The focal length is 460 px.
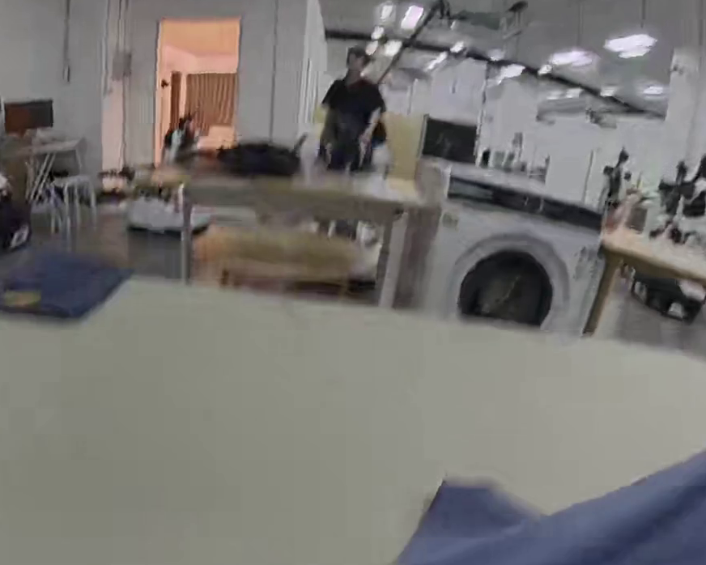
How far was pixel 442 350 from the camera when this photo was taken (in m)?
0.837

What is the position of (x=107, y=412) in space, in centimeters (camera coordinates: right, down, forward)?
(-29.9, 15.2, 49.0)

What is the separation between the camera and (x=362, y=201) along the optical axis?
60.40 inches

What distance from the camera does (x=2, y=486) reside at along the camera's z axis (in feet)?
1.100

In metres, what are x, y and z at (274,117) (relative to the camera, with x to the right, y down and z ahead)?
(-0.970, -2.254, 6.003)

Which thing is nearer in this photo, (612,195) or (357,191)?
(357,191)

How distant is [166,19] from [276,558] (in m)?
6.815

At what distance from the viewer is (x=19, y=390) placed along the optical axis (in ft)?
1.617

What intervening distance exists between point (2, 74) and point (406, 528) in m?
5.849

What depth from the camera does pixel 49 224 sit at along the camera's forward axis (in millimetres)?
3746

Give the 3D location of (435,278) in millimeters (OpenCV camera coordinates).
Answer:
(275, -20, 1535)

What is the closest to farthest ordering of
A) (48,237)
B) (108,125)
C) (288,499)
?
(288,499) < (48,237) < (108,125)

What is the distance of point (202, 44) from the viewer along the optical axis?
5659 millimetres

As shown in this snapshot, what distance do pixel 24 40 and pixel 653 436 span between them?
6375 millimetres

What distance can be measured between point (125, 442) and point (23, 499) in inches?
5.37

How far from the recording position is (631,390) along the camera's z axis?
824mm

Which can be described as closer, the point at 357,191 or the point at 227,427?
the point at 227,427

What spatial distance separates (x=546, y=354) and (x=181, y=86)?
6289mm

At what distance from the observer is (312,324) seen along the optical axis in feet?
2.804

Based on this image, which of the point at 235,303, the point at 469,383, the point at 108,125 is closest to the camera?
the point at 469,383

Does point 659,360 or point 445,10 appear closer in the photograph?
point 659,360

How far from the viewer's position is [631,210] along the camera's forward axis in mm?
6153

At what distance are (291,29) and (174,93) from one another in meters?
1.795
